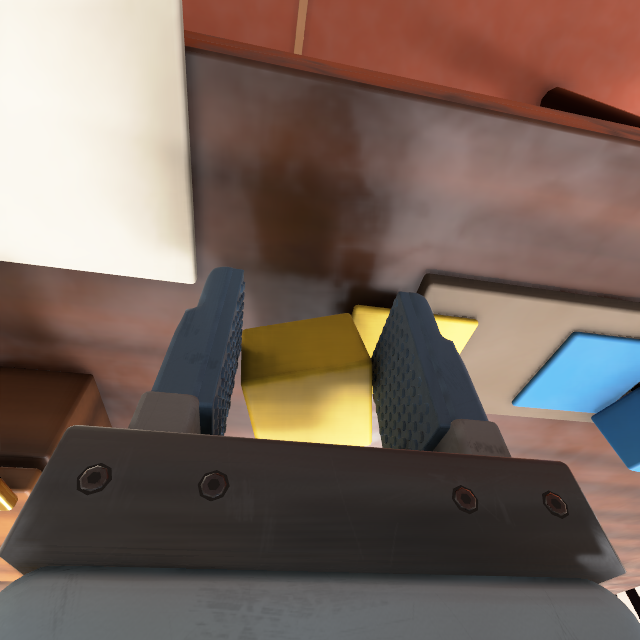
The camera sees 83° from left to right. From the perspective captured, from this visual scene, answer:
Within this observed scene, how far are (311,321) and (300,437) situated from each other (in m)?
0.05

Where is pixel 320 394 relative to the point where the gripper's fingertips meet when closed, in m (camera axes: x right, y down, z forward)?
(0.002, 0.026, -0.002)

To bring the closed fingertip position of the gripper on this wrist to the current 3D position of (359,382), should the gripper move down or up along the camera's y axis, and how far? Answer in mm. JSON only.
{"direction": "down", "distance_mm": 22}

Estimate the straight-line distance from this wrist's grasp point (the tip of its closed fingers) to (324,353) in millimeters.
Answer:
12

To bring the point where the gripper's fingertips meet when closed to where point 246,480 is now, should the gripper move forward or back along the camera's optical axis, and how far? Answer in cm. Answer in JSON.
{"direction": "back", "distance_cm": 7.2}

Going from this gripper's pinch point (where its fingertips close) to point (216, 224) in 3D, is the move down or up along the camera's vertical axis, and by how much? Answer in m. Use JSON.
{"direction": "up", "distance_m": 0.039}

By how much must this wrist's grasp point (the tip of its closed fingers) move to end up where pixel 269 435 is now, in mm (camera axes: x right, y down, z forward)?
(-17, 43, 5)

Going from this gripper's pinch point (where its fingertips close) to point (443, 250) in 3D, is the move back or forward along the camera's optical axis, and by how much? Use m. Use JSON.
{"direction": "forward", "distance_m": 0.026}

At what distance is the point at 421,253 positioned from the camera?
15.8cm

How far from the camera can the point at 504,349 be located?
0.19 metres

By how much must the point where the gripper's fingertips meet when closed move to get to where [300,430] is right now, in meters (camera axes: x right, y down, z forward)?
(-0.005, 0.041, 0.006)

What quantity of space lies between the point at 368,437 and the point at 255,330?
0.206 feet

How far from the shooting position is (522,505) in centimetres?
6.5

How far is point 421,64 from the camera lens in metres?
0.74

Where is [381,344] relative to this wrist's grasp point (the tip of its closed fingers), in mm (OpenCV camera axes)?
(25, 8, 2)

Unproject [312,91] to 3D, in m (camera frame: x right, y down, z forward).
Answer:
(-0.002, -0.073, 0.117)

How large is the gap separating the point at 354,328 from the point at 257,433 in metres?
0.05

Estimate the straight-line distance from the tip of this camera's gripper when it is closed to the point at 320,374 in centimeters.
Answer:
1.9

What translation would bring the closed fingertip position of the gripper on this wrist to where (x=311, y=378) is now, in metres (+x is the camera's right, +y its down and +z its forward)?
(-0.001, 0.019, -0.007)

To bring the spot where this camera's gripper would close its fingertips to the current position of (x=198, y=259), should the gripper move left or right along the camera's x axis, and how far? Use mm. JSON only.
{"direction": "left", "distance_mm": 50}
